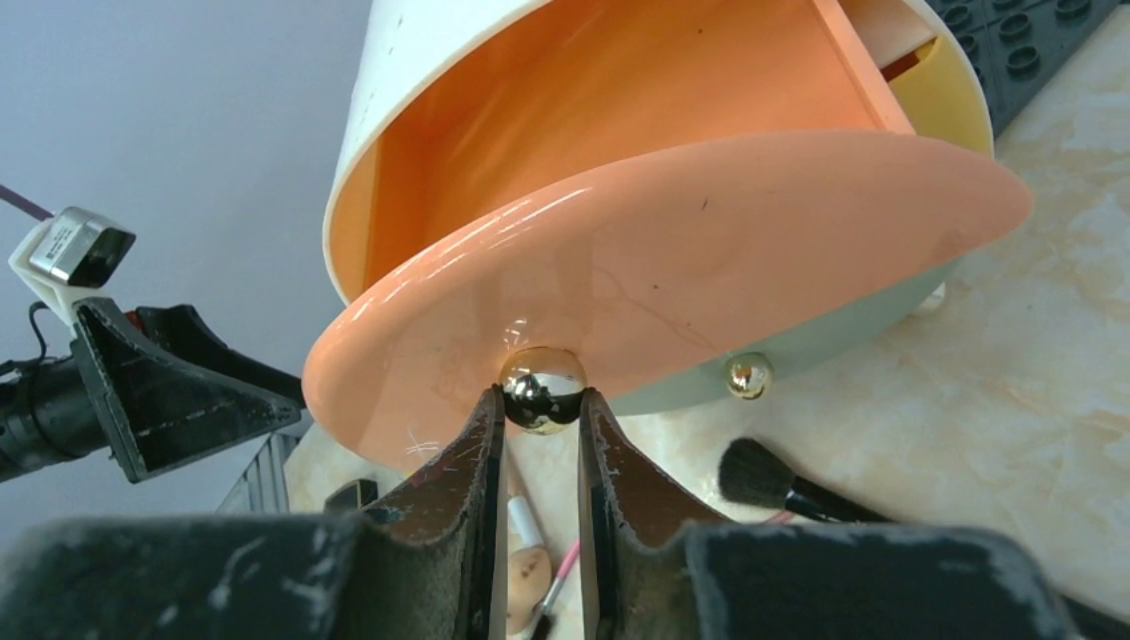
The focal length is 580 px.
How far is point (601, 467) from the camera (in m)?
0.09
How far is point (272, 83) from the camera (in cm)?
52.2
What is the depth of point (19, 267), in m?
0.32
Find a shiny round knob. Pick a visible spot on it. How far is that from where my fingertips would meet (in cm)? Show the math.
Where the fingertips would meet: at (550, 403), depth ≈ 14.9 cm
Shiny round knob: at (543, 380), depth ≈ 13.8 cm
Forward = object depth - fingertip depth = 13.8 - 14.9 = -1.1 cm
Right of the fingertips ≈ -0.1 cm
Down from the fingertips ≈ -0.7 cm
Straight-line distance = √(forward² + right² + down²) = √((-1.1)² + (-0.1)² + (-0.7)²) = 1.3 cm
